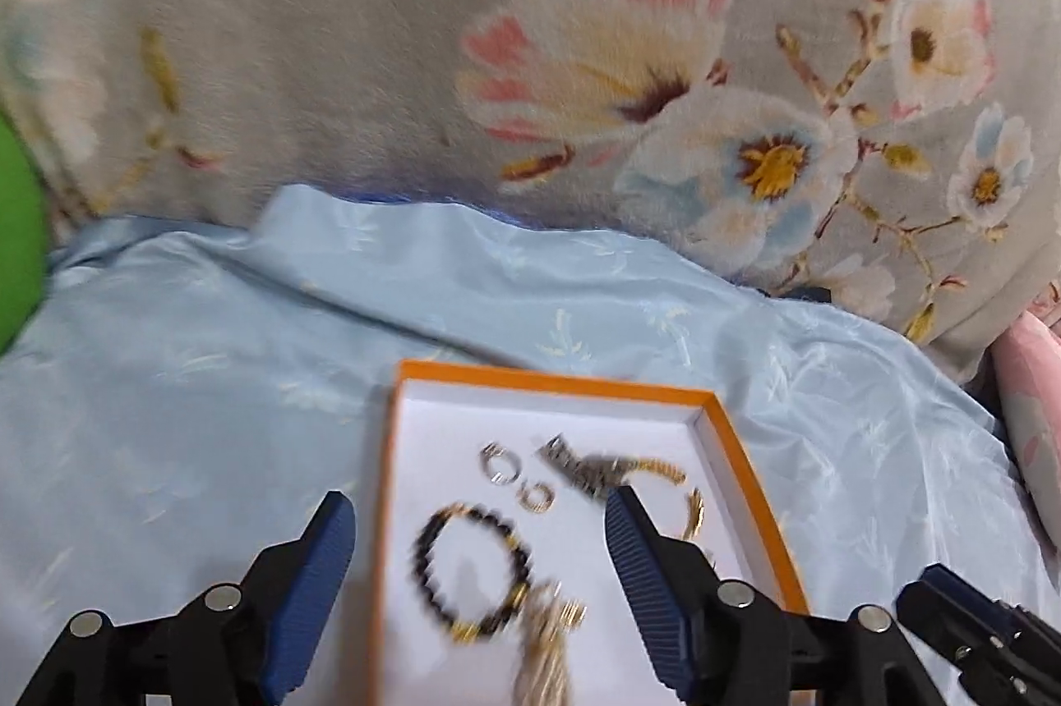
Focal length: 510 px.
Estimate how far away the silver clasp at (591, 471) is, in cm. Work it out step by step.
Actual size ~ 5.1 cm
Opposite edges: (538, 454), (622, 482)
Size in pixels = sqrt((622 - 538)**2 + (482 - 454)**2) = 89 px
Distance = focal length * actual size / size in pixels = 510 * 5.1 / 89 = 29.2 cm
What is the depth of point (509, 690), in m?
0.178
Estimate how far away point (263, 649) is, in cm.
6.3
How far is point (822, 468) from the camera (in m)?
0.297
